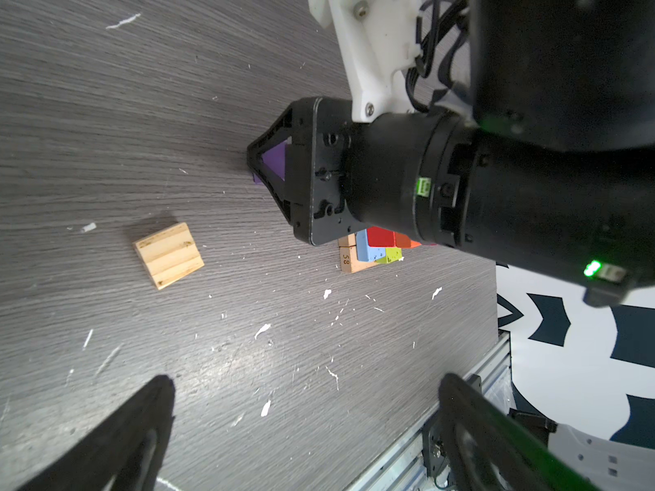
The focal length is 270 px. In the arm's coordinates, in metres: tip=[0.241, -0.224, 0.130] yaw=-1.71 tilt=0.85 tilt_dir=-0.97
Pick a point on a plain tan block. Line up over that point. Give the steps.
Plain tan block: at (168, 255)
Going straight down, the gripper lands at: (186, 324)
Error right in the picture: about -0.015 m
Error up in the picture: about 0.043 m
Picture right, in the arm's axes = (cos(yaw), sin(yaw)) = (cos(-1.71), sin(-1.71)) = (-0.139, -0.990)
Picture up, in the arm's axes = (-sin(yaw), cos(yaw)) = (0.990, -0.139)
Move = error right * picture right + error up * picture up = -0.015 * (-0.139, -0.990) + 0.043 * (0.990, -0.139) = (0.045, 0.009) m
New position = tip + move = (0.241, -0.224) + (0.045, 0.009) = (0.286, -0.215) m
Distance to move = sqrt(0.045^2 + 0.009^2) = 0.046 m
Already lined up (within 0.02 m)? 0.046 >= 0.02, so no
